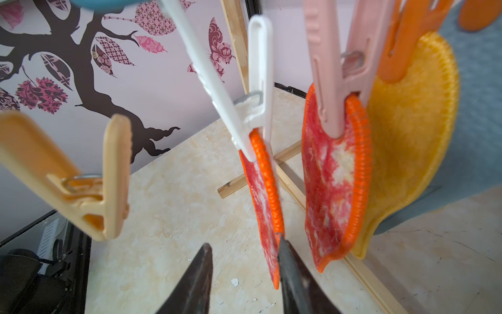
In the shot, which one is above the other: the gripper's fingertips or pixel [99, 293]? the gripper's fingertips
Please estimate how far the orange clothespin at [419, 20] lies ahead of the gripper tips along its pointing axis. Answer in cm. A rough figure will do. approximately 3 centimetres
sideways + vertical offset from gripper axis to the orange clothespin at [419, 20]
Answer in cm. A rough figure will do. 8 centimetres right and 10 centimetres up
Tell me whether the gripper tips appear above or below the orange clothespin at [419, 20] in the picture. below
